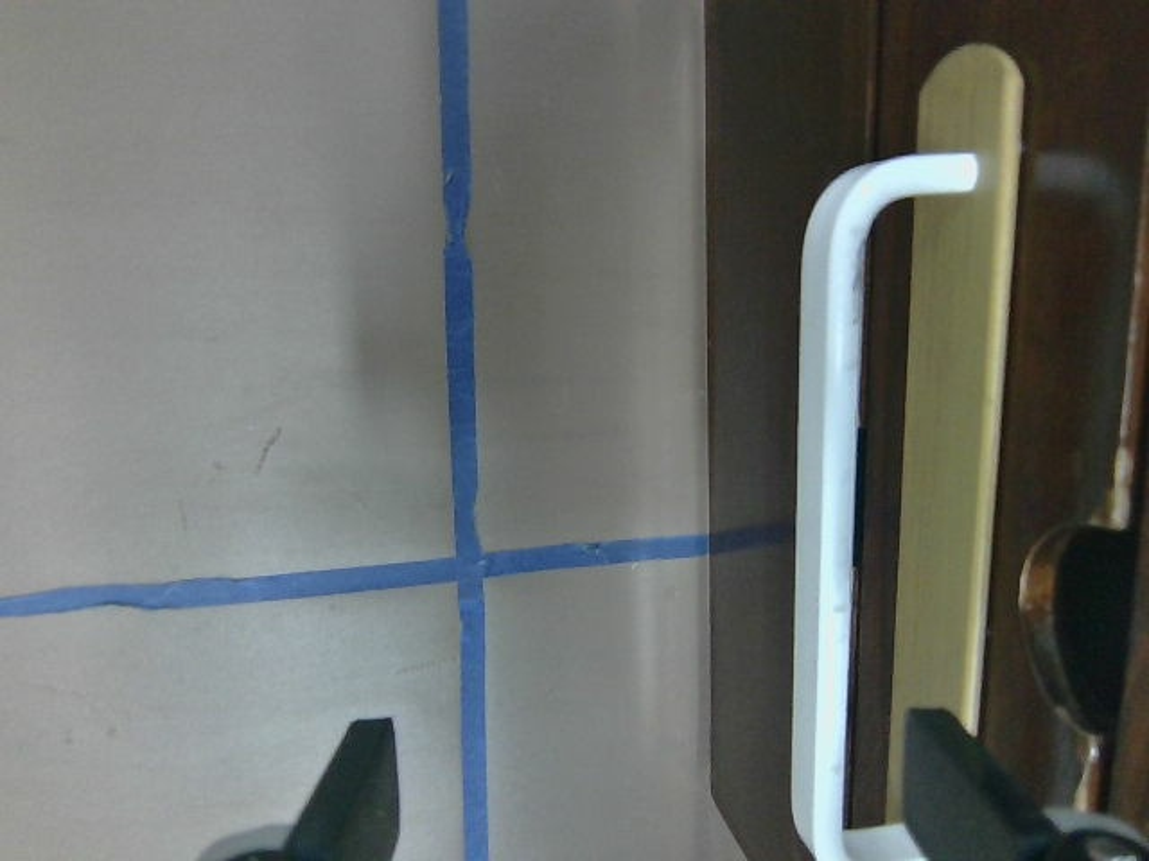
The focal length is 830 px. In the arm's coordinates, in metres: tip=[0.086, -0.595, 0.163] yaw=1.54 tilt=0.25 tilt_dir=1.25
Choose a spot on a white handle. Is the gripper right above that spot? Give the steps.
White handle: pixel (848, 207)
Where the gripper would land: (509, 504)
Error right in the image ~ 0.045 m
Error up in the image ~ 0.098 m
Image right, in the arm's axes = (cos(yaw), sin(yaw)) = (cos(1.54), sin(1.54)) = (0.031, 1.000)
Image up, in the arm's axes = (-sin(yaw), cos(yaw)) = (-1.000, 0.031)
Move = error right * image right + error up * image up = 0.045 * (0.031, 1.000) + 0.098 * (-1.000, 0.031) = (-0.097, 0.048) m
New position = tip + move = (0.086, -0.595) + (-0.097, 0.048) = (-0.011, -0.547) m
Length of the move = sqrt((-0.097)**2 + 0.048**2) = 0.108 m
Lined up (within 0.02 m)? 0.108 >= 0.02, so no
